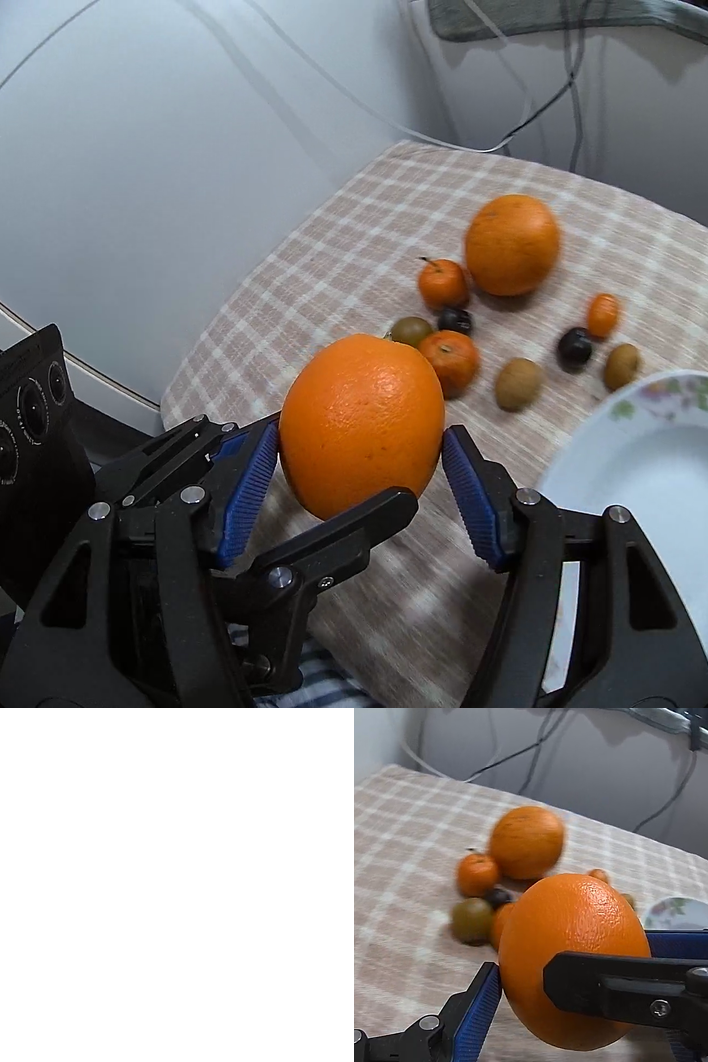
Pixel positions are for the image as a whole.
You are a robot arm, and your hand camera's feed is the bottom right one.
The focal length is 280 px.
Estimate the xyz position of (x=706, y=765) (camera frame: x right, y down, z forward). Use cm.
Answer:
(33.1, -23.9, 43.5)

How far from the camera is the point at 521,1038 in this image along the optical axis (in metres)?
0.158

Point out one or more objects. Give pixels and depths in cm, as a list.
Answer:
- big orange (572, 917): 9.9 cm

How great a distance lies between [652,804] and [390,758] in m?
0.503

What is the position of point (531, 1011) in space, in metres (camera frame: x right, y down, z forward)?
(-0.001, 0.046, 0.096)

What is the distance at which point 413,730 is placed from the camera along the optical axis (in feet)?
1.440

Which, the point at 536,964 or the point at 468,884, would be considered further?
the point at 468,884

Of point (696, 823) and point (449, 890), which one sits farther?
point (696, 823)

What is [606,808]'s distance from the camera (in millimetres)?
541

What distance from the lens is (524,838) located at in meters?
0.236

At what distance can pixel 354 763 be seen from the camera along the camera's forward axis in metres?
0.309

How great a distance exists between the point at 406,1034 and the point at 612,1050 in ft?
0.477

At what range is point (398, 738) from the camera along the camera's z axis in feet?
1.330

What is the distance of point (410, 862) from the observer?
0.248m

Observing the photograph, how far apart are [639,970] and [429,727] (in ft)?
1.874

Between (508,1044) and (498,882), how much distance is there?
133mm

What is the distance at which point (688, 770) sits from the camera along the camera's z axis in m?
0.451

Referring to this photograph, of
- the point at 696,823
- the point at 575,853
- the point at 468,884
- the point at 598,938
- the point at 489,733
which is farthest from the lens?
the point at 696,823
